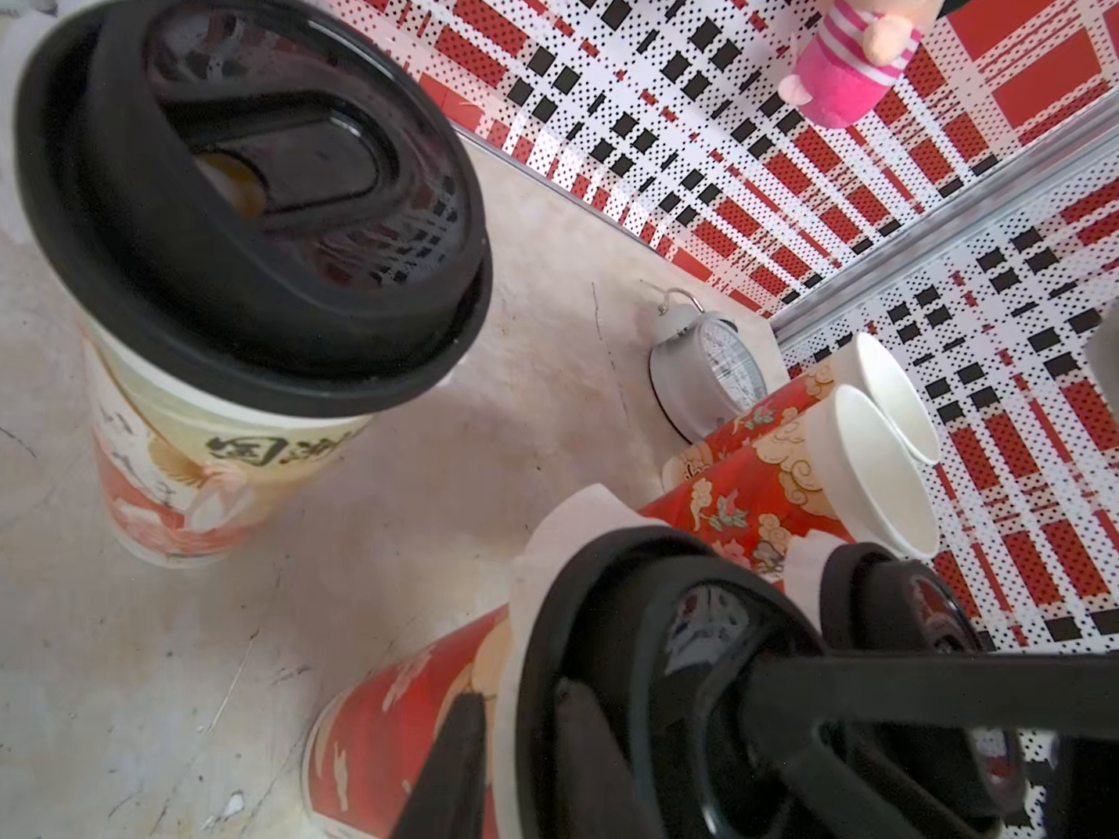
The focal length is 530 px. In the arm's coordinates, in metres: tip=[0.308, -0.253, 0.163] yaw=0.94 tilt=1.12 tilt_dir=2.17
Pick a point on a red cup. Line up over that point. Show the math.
Red cup: pixel (385, 733)
Going straight down, the gripper lands at: (517, 715)
Offset right in the image: about 0.006 m (as if seen from straight overhead; perspective puts the point's pixel left of the landing spot)
Offset up in the image: about 0.000 m
Image right, in the arm's axes = (cos(yaw), sin(yaw)) = (cos(0.94), sin(0.94)) = (0.590, 0.808)
Image up, in the arm's axes = (-sin(yaw), cos(yaw)) = (-0.808, 0.590)
Move = offset right * image right + offset up * image up = 0.006 * (0.590, 0.808) + 0.000 * (-0.808, 0.590) = (0.004, 0.005) m
Goal = tip + move = (0.308, -0.253) + (0.004, 0.005) = (0.312, -0.248) m
Distance to move = sqrt(0.004^2 + 0.005^2) = 0.006 m
Lined up before moving (within 0.02 m)? 0.006 < 0.02, so yes
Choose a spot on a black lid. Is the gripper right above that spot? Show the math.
Black lid: pixel (693, 626)
Going straight down, the gripper lands at: (517, 715)
Offset right in the image: about 0.026 m
Offset up in the image: about 0.013 m
Image right, in the arm's axes = (cos(yaw), sin(yaw)) = (cos(0.94), sin(0.94)) = (0.590, 0.808)
Image up, in the arm's axes = (-sin(yaw), cos(yaw)) = (-0.808, 0.590)
Move = offset right * image right + offset up * image up = 0.026 * (0.590, 0.808) + 0.013 * (-0.808, 0.590) = (0.005, 0.029) m
Goal = tip + move = (0.308, -0.253) + (0.005, 0.029) = (0.313, -0.224) m
Distance to move = sqrt(0.005^2 + 0.029^2) = 0.029 m
Lined up (within 0.02 m)? 0.029 >= 0.02, so no
